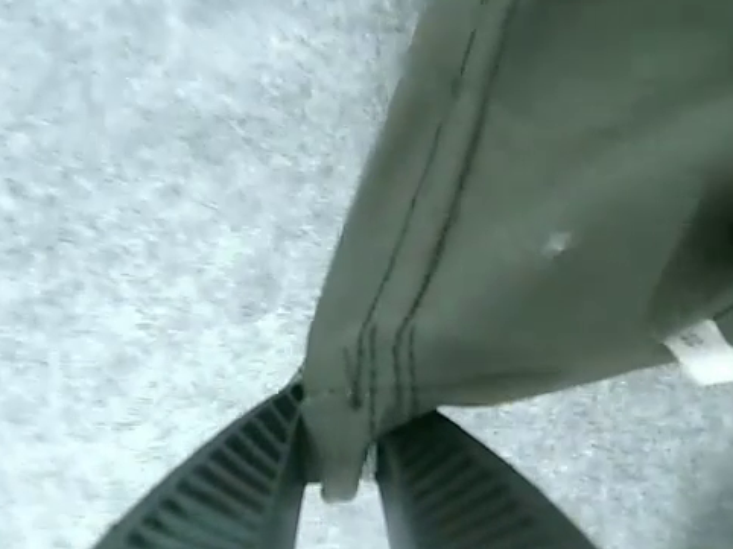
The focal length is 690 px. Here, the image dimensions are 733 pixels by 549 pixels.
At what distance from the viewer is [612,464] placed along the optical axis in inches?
8.77

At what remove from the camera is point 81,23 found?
19.8 cm

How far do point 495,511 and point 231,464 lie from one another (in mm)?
39

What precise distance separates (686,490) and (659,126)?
121 millimetres

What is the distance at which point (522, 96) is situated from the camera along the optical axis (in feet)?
0.58

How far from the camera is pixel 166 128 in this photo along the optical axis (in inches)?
8.14

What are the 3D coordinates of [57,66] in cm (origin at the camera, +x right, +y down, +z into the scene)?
(-9.0, -6.1, 20.3)

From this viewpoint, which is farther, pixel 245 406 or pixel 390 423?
pixel 245 406

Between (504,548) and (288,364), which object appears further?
(288,364)

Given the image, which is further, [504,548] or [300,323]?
[300,323]

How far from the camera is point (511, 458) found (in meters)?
0.23

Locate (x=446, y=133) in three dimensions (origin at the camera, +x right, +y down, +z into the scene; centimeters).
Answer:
(2.0, -3.6, 17.4)

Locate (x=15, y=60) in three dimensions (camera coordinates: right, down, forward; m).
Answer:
(-0.102, -0.063, 0.203)

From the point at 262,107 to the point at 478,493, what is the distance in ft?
0.45

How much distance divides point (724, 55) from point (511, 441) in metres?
0.13

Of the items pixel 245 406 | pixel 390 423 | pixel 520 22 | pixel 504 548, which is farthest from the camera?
pixel 245 406

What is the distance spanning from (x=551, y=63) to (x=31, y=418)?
206mm

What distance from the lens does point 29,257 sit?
224 millimetres

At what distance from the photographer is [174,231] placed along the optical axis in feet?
0.71

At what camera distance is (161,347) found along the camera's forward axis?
23.1 cm

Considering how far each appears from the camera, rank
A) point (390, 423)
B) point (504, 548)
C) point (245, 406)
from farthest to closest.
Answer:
point (245, 406) > point (390, 423) > point (504, 548)

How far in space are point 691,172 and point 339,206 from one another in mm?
96

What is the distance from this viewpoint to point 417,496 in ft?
0.33
